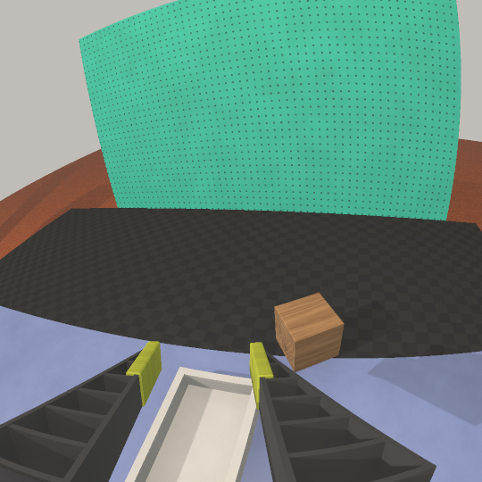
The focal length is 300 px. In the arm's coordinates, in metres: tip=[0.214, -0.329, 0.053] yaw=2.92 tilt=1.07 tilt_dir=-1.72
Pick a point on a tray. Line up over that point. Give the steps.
Tray: pixel (199, 430)
Where the gripper would land if it went straight down: (228, 426)
Offset right in the image ≈ -0.020 m
Offset up in the image ≈ -0.002 m
Image right, in the arm's axes = (cos(yaw), sin(yaw)) = (cos(2.92), sin(2.92)) = (-0.976, 0.220)
Image up, in the arm's axes = (-sin(yaw), cos(yaw)) = (-0.220, -0.976)
Move = offset right × image right + offset up × image up = -0.020 × (-0.976, 0.220) + (-0.002) × (-0.220, -0.976) = (0.020, -0.002) m
New position = tip + move = (0.214, -0.329) + (0.020, -0.002) = (0.234, -0.331) m
Length of the move = √(0.020² + (-0.002)²) = 0.02010 m
Already lined up (within 0.02 m)? 0.02010 ≥ 0.02, so no
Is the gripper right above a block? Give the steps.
Block: pixel (308, 331)
Where the gripper would land if it went straight down: (228, 426)
Offset right in the image ≈ 0.061 m
Offset up in the image ≈ 0.048 m
Image right, in the arm's axes = (cos(yaw), sin(yaw)) = (cos(2.92), sin(2.92)) = (-0.976, 0.220)
Image up, in the arm's axes = (-sin(yaw), cos(yaw)) = (-0.220, -0.976)
Move = offset right × image right + offset up × image up = 0.061 × (-0.976, 0.220) + 0.048 × (-0.220, -0.976) = (-0.070, -0.033) m
New position = tip + move = (0.214, -0.329) + (-0.070, -0.033) = (0.144, -0.362) m
Length of the move = √((-0.070)² + (-0.033)²) = 0.077 m
Lined up (within 0.02 m)? 0.077 ≥ 0.02, so no
